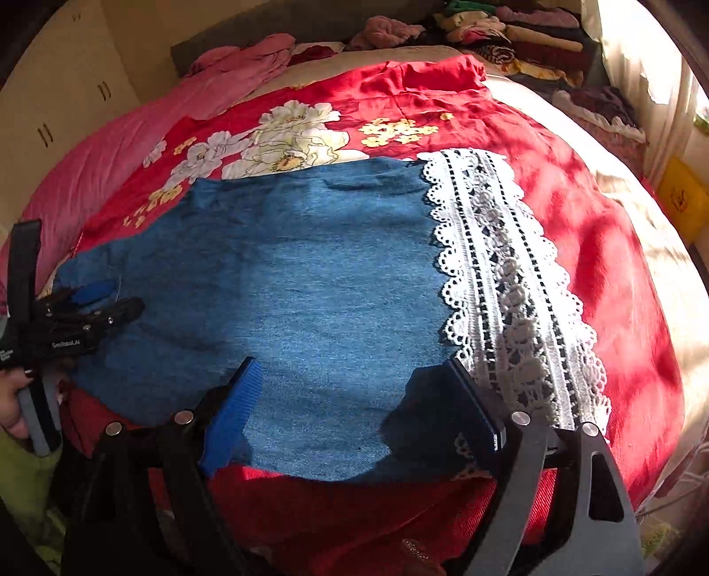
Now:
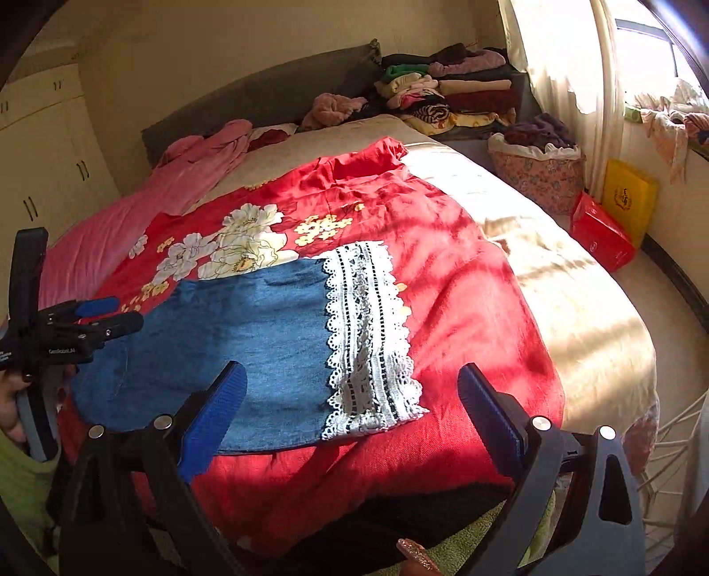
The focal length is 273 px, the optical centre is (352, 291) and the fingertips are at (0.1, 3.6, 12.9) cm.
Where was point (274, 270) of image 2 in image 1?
[337, 169]
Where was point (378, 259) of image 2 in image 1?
[503, 177]
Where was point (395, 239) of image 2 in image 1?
[510, 160]
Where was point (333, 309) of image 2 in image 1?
[446, 238]
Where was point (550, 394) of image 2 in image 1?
[679, 412]
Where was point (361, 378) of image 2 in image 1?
[524, 379]
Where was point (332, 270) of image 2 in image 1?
[435, 178]
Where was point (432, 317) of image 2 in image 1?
[588, 280]
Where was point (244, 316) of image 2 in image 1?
[287, 230]
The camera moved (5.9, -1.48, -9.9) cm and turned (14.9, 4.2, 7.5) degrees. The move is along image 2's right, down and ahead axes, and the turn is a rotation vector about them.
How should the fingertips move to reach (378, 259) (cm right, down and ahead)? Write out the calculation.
Match in image 1: (503, 177)
Lens distortion: too large to triangulate
Depth ≈ 27.8 cm
Right of the camera = (x − centre x) × depth ÷ focal length = (378 − 352) × 27.8 ÷ 273 = 2.6 cm
Down from the camera = (y − centre y) × depth ÷ focal length = (259 − 291) × 27.8 ÷ 273 = -3.3 cm
Offset = (right, down, depth) − fingertips = (2.6, -3.3, 27.8) − (0.1, 3.6, 12.9) = (2.5, -6.9, 14.9) cm
Would closing now pinch that exact spot? no
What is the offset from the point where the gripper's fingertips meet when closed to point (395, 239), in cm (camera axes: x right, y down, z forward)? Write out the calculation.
Match in image 1: (510, 160)
Lens distortion: too large to triangulate
Depth ≈ 32.6 cm
Right of the camera ≈ 5.4 cm
Down from the camera ≈ -6.3 cm
Offset = (right, down, depth) − fingertips = (5.4, -6.3, 32.6) − (0.1, 3.6, 12.9) = (5.3, -9.9, 19.7) cm
Would closing now pinch that exact spot? no
